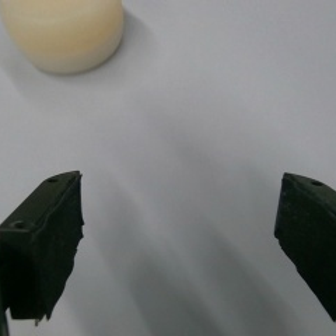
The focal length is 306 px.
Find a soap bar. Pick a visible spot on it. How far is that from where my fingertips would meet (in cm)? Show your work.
Where the fingertips would meet: at (173, 185), depth ≈ 11.2 cm
Soap bar: at (62, 28), depth ≈ 14.9 cm
Forward = object depth - fingertip depth = 14.9 - 11.2 = 3.7 cm
Right of the fingertips ≈ -5.1 cm
Down from the fingertips ≈ -7.5 cm
Straight-line distance = √(forward² + right² + down²) = √(3.7² + (-5.1)² + (-7.5)²) = 9.8 cm
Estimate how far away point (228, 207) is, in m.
0.133
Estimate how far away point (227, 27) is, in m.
0.182
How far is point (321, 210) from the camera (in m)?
0.075
